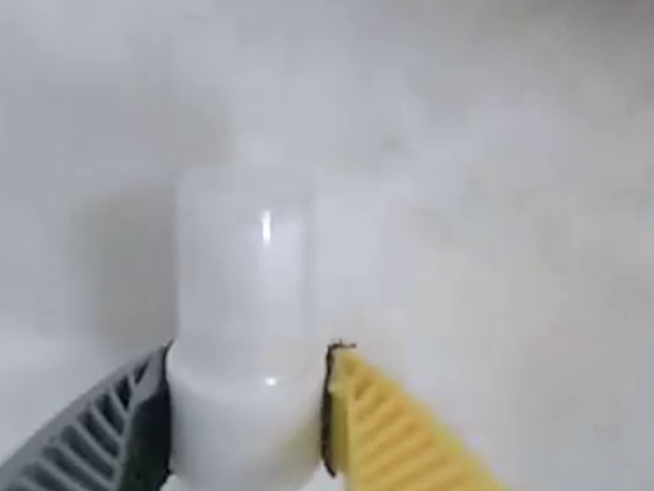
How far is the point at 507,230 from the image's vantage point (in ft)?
0.445

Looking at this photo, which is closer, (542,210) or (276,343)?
(276,343)

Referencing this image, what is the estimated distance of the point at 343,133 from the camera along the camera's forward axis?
128 millimetres

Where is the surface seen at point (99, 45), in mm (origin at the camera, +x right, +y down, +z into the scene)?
(-35, -30, 121)

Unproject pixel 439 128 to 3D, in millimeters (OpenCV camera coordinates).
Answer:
(18, -19, 130)

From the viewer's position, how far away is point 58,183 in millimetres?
125

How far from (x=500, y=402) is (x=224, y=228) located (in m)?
0.063

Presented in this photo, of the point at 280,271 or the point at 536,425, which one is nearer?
the point at 280,271

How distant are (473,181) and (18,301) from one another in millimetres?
77

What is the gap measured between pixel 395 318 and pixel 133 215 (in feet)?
0.154

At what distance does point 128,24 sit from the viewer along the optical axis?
0.120m

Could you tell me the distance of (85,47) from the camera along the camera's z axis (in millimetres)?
120

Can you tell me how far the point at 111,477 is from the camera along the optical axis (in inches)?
3.80

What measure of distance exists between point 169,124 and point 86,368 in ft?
0.143

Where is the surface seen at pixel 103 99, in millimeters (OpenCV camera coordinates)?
(-35, -23, 123)

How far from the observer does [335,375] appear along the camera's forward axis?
122 millimetres

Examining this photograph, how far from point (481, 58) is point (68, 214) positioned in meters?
0.069

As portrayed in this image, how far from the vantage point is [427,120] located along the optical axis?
0.424ft

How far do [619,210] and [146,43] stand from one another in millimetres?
81

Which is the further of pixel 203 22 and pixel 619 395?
pixel 619 395

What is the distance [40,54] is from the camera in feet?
0.394
